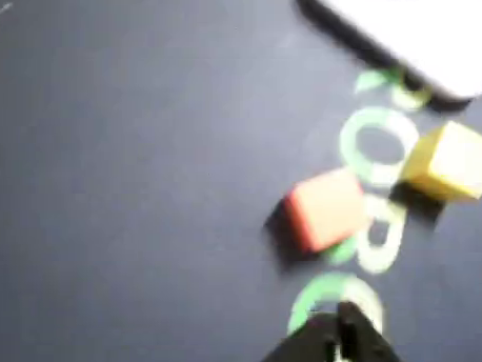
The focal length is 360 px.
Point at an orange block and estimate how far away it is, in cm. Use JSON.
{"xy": [325, 204], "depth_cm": 15.8}
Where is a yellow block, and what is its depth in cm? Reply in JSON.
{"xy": [449, 164], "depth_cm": 16.3}
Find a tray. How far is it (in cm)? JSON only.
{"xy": [452, 23], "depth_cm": 21.4}
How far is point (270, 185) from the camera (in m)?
0.172
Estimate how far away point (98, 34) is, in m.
0.163
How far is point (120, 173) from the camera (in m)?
0.157
